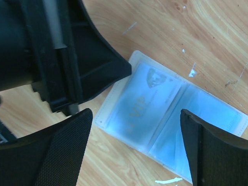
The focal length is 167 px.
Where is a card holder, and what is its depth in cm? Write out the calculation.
Position in the image: (240, 117)
Endpoints: (150, 157), (193, 84)
Span in the image = √((193 - 150)² + (157 - 84)²) = 85 px
Physical span ≈ 10.4 cm
Distance = focal length · physical span / span in the image = 167 · 10.4 / 85 = 20.4 cm
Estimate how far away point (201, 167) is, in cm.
9.7
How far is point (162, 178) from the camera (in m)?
0.208
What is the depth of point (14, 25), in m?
0.091
